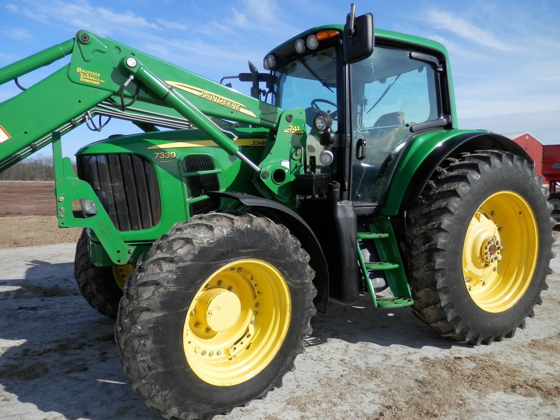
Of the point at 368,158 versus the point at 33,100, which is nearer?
the point at 33,100

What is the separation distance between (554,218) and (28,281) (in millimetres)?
11018

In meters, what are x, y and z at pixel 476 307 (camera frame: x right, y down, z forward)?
(1.58, 0.78, 3.51)

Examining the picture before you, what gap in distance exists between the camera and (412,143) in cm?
377

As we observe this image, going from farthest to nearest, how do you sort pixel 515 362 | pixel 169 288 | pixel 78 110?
pixel 515 362, pixel 78 110, pixel 169 288

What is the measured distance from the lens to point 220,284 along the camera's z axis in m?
2.78

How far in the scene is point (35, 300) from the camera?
482 cm

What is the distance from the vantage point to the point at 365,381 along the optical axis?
2.96 m

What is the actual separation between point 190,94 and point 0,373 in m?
2.37

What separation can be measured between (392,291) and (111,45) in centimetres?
272

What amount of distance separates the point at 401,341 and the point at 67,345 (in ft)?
9.03

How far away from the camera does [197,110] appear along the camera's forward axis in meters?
2.98

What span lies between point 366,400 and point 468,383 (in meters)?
0.76

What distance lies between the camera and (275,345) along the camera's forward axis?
2812mm

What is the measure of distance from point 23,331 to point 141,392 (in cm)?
228

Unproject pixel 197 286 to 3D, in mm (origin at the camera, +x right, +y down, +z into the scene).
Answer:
(-454, 423, 2422)

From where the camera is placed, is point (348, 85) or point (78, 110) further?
point (348, 85)

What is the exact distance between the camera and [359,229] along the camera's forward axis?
12.3ft

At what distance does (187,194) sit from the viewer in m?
3.20

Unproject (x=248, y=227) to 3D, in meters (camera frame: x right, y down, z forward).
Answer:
(-0.19, 0.10, 2.59)

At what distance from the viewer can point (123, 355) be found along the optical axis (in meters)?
2.24

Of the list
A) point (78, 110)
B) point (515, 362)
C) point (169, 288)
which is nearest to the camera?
point (169, 288)

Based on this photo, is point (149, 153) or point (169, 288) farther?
point (149, 153)
